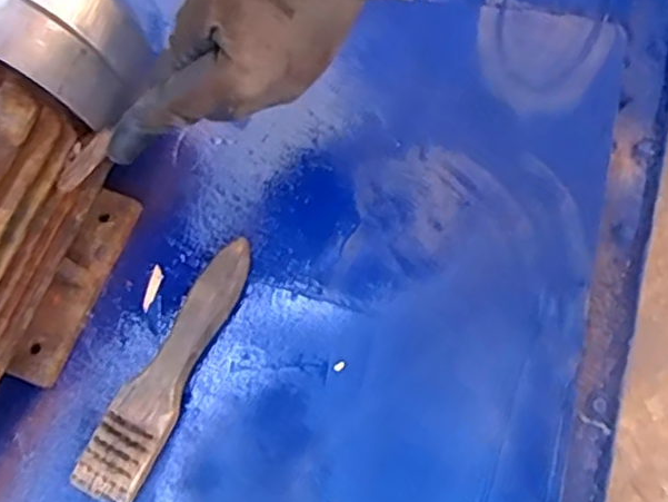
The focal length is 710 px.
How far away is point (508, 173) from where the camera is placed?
1.666ft

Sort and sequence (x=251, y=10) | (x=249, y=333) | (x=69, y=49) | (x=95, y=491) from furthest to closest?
(x=249, y=333) → (x=95, y=491) → (x=69, y=49) → (x=251, y=10)

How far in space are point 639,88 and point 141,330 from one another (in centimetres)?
41.5

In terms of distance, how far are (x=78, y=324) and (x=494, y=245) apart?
0.291 meters

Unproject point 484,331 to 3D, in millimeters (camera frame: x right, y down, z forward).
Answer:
(100, 54, 476)

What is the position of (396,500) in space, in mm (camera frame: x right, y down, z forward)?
(40, 158, 454)

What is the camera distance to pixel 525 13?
0.556 meters

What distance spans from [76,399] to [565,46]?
440mm

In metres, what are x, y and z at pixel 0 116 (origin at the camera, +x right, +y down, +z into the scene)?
(-0.182, -0.073, 0.383)

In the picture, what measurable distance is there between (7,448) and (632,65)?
53.3 cm

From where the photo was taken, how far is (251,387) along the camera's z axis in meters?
0.476

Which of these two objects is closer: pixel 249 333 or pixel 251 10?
pixel 251 10

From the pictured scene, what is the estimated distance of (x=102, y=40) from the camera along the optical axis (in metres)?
0.406

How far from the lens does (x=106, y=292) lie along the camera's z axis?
0.499 m

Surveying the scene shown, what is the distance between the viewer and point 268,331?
1.598 ft

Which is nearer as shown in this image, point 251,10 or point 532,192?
point 251,10

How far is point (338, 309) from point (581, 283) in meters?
0.165

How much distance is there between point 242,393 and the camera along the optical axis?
0.476 meters

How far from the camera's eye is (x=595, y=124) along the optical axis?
1.695ft

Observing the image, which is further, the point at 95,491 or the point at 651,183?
the point at 651,183

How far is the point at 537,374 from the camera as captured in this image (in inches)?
18.35

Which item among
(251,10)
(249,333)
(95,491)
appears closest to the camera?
(251,10)

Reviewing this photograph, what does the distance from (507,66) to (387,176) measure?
0.414 ft
